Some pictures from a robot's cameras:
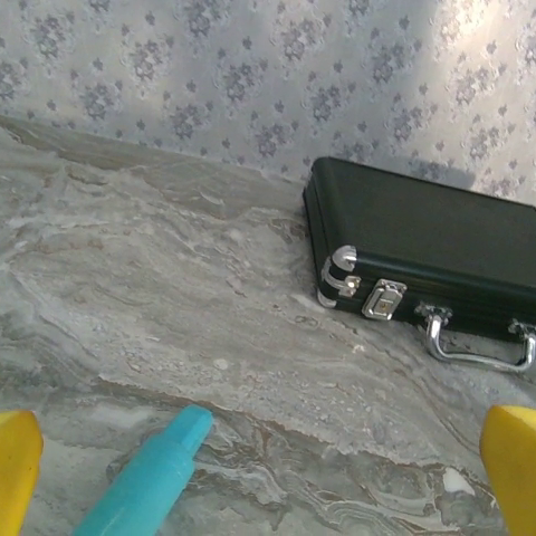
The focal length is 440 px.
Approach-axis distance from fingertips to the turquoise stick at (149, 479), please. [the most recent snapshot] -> 8.2 cm
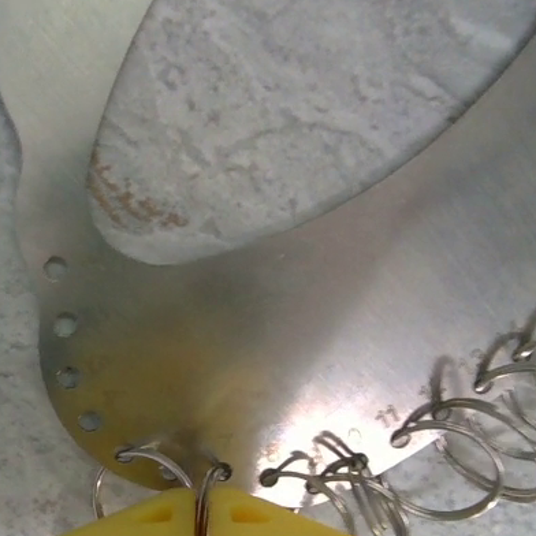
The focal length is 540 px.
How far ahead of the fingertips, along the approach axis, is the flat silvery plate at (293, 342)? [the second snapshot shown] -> 2.1 cm
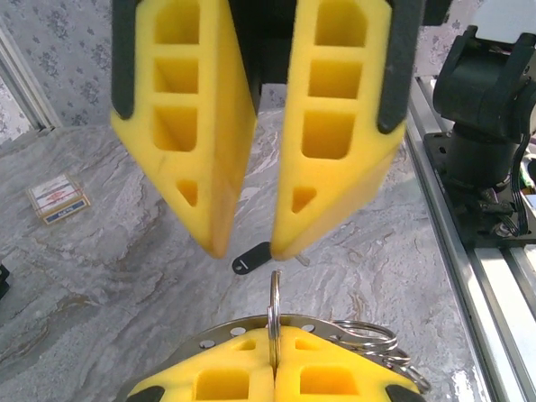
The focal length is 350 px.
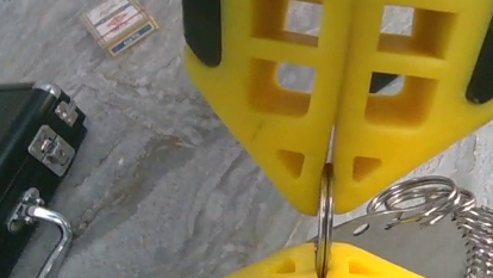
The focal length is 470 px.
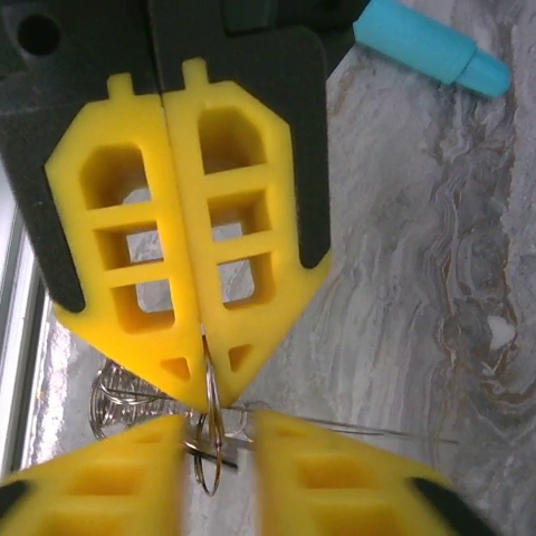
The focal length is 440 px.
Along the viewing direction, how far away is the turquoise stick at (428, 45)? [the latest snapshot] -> 30.4 cm
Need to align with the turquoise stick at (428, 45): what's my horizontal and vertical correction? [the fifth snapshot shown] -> Right: 14.9 cm, up: 8.5 cm
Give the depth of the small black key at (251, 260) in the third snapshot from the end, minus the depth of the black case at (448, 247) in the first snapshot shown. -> -6.0 cm
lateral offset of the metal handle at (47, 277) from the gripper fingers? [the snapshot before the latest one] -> Left: 19.3 cm
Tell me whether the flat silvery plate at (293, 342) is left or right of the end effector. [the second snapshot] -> Right
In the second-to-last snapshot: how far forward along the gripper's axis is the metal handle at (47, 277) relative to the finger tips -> 17.3 cm
